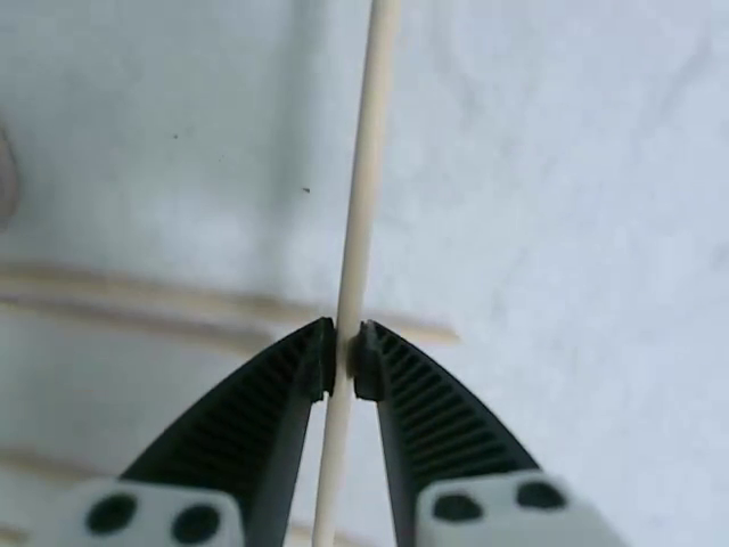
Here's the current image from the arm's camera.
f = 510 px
| range to the surface at column 654, row 352 (cm) | 16.6 |
| range to the surface at column 136, row 488 (cm) | 7.6 |
| range to the surface at column 573, row 164 (cm) | 13.7 |
| range to the surface at column 607, row 438 (cm) | 18.4 |
| range to the surface at column 171, row 160 (cm) | 13.9 |
